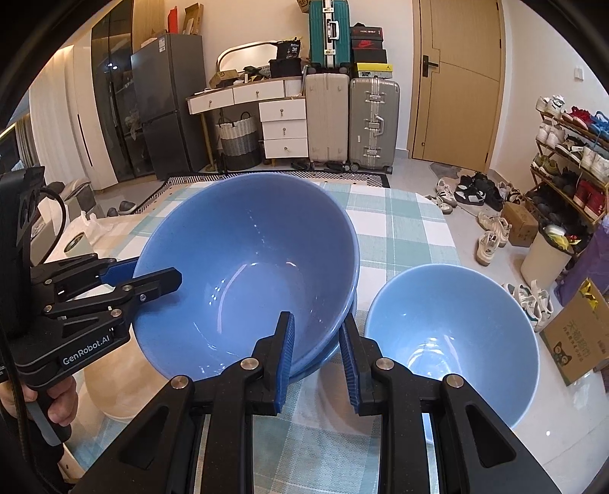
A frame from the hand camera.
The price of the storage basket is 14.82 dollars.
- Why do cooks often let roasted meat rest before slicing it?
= Resting helps the meat hold on to its juices when it is cut.
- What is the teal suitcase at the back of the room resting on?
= The teal suitcase is on top of the upright grey suitcases.
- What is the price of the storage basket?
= 14.82 dollars
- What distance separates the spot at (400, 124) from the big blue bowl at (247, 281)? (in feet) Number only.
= 8.3
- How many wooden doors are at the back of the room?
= One door
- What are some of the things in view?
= Bowls, a checked tablecloth, suitcases, shoes, a fridge, a desk, a door and a cardboard box
